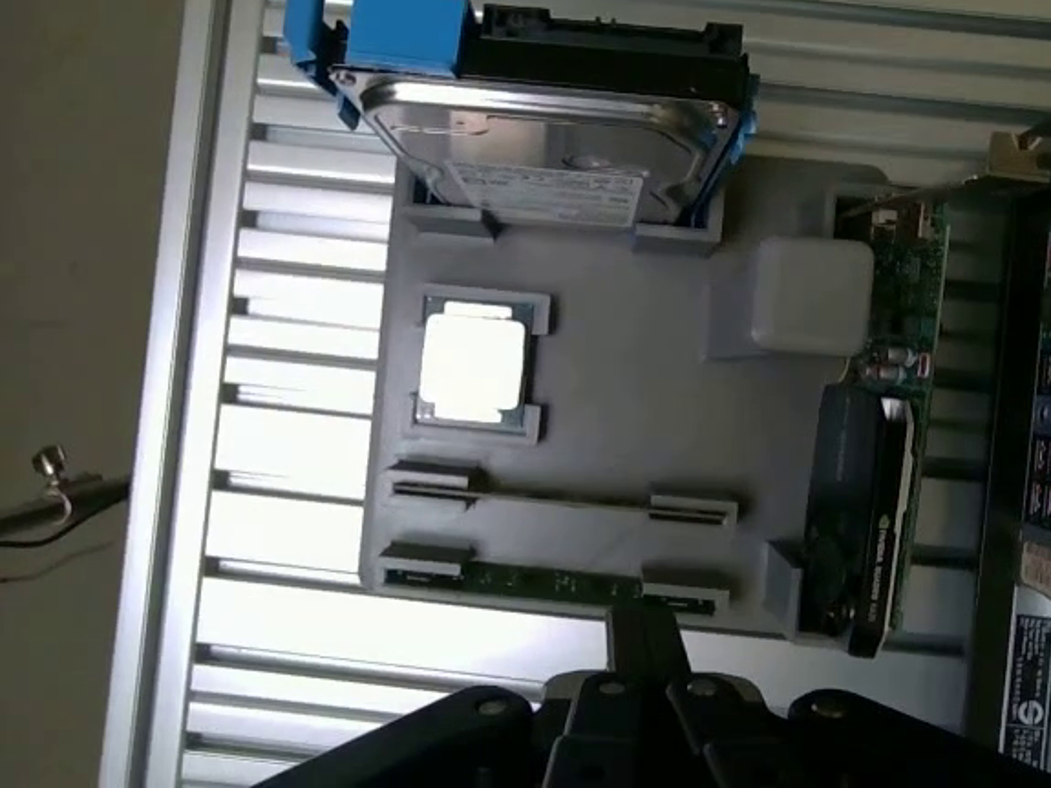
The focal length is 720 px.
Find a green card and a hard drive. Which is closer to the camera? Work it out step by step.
Green card: at (880, 459), depth ≈ 24.0 cm
Hard drive: at (549, 130), depth ≈ 18.5 cm
Comparison: 18.5 < 24.0
Answer: hard drive
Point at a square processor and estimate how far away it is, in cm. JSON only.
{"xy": [476, 362], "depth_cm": 30.4}
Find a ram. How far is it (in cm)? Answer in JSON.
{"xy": [549, 582], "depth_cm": 30.7}
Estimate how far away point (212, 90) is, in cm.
33.7
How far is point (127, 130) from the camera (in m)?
1.222
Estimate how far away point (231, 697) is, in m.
0.325
